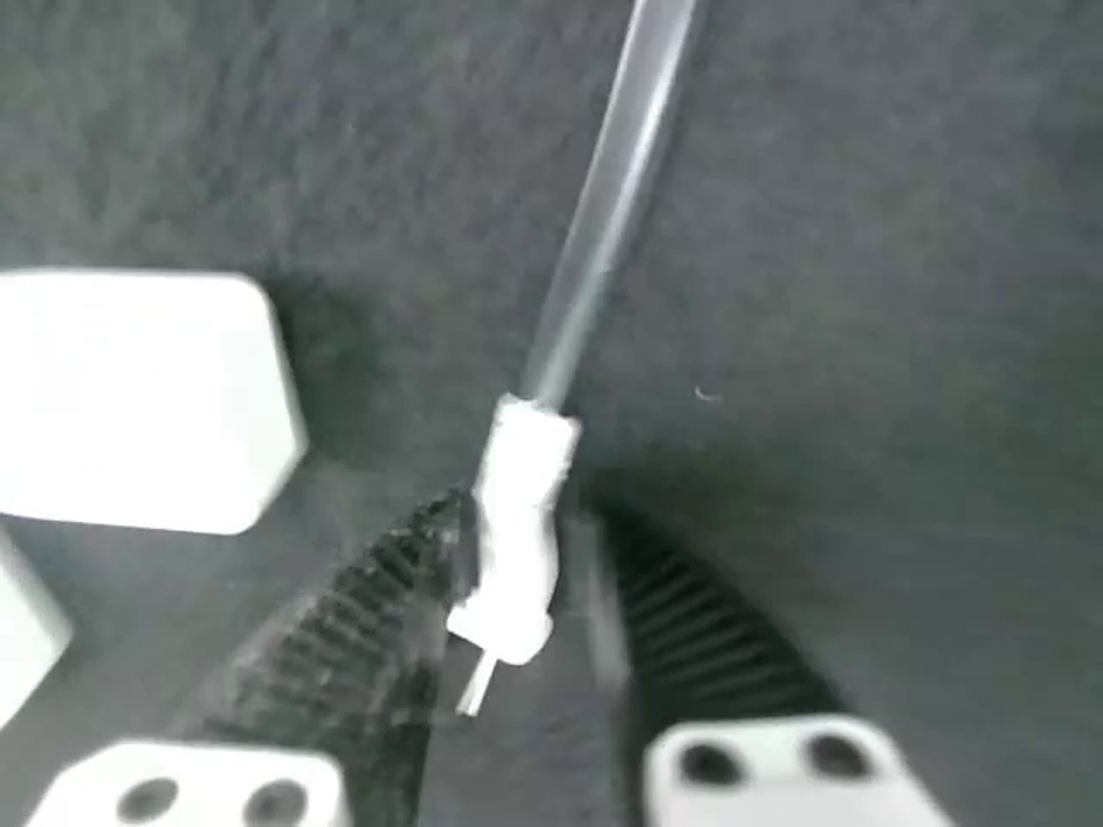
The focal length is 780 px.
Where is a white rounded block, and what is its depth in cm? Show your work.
Location: (138, 395)
Edge pixels: (150, 528), (154, 272)
Size in the image = √((154 − 150)² + (528 − 272)²) = 256 px
Actual size ≈ 3.4 cm
Depth = focal length × actual size / size in the image = 780 × 3.4 / 256 = 10.4 cm
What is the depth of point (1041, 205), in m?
0.10
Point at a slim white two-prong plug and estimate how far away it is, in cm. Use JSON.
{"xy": [516, 550], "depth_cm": 12.1}
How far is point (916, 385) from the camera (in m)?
0.11
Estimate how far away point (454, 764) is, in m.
0.15
